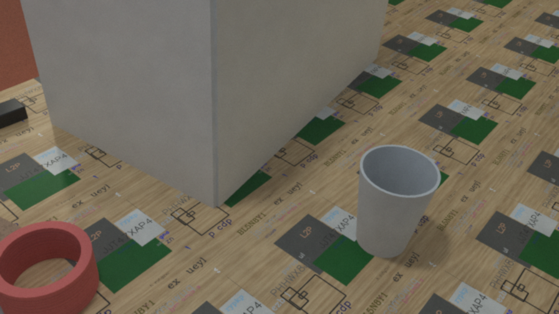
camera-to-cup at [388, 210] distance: 0.558 metres
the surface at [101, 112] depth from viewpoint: 0.685 metres
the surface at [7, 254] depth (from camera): 0.537 metres
